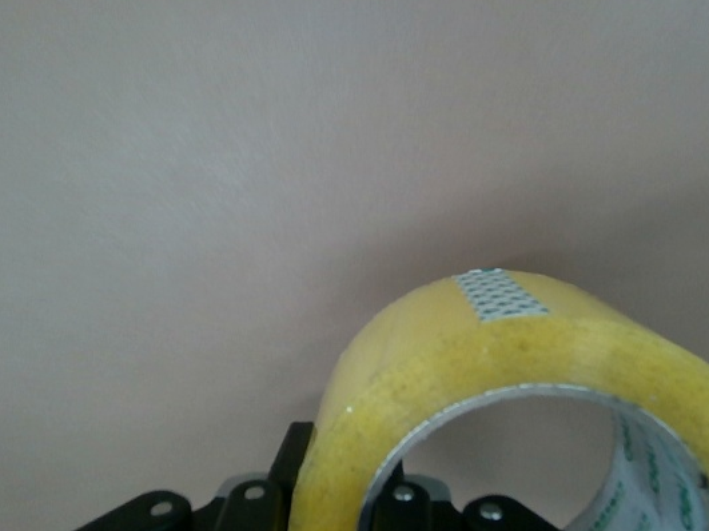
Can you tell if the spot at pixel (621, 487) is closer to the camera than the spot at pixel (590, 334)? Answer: nope
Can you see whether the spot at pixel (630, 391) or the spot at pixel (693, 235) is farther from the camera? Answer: the spot at pixel (693, 235)
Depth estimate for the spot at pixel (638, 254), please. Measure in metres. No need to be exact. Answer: 0.21 m
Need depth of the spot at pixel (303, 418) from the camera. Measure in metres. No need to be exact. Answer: 0.23 m
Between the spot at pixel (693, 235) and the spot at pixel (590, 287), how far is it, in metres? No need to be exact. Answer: 0.05 m
